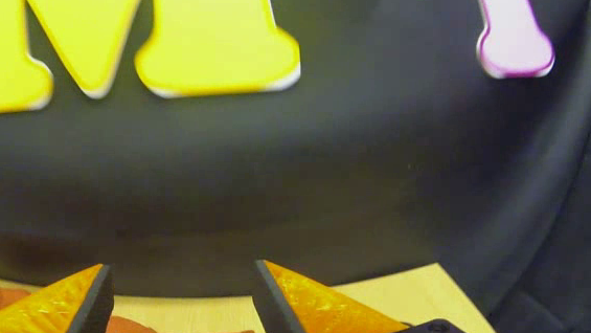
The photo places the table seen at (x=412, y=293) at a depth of 480 mm.
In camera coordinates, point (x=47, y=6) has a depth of 222 mm.
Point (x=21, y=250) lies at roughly 351 mm from the camera.
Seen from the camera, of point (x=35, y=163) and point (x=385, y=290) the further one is point (x=385, y=290).
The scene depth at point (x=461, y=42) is 346 mm.
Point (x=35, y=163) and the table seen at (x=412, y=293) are 559 mm apart.
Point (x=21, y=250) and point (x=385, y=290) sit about 550 mm from each other.
